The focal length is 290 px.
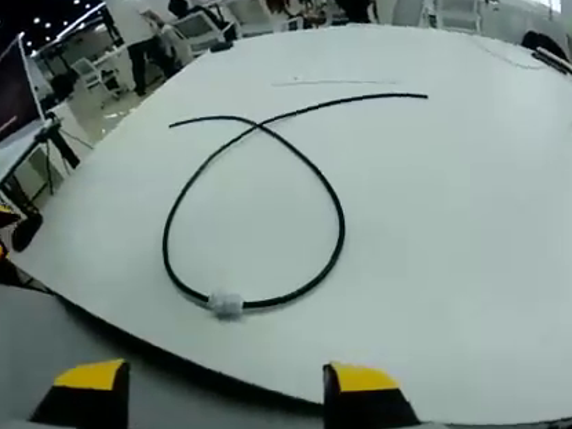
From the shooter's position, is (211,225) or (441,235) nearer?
(441,235)

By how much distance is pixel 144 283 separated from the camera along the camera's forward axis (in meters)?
0.290

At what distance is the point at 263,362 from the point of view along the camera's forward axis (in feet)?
0.726

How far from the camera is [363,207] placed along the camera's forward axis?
32.3cm

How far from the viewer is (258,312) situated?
0.255 meters

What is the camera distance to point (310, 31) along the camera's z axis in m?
0.944

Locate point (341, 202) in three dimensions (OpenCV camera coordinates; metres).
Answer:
(0.064, -0.015, 0.333)

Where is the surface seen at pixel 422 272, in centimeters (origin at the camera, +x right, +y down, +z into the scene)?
(13.5, 5.2, 25.8)

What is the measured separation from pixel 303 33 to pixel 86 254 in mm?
1000

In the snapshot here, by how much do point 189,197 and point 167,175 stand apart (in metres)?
0.080

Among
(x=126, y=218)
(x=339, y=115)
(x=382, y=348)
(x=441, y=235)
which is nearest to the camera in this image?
(x=382, y=348)

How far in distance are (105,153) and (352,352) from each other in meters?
0.592

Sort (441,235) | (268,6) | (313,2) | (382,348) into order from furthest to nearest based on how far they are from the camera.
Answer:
(313,2), (268,6), (441,235), (382,348)

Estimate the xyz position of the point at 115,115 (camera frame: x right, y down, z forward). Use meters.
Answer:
(-1.973, -1.250, 2.907)

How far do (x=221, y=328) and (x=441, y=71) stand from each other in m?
0.730

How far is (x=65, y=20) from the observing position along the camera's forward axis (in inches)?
133.36

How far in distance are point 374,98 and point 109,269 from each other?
1.689 feet

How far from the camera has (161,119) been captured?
580mm

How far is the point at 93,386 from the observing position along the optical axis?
0.068 meters

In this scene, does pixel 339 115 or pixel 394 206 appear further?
pixel 339 115

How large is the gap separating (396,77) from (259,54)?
1.425ft

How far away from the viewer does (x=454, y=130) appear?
0.409 meters

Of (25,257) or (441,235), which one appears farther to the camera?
(25,257)
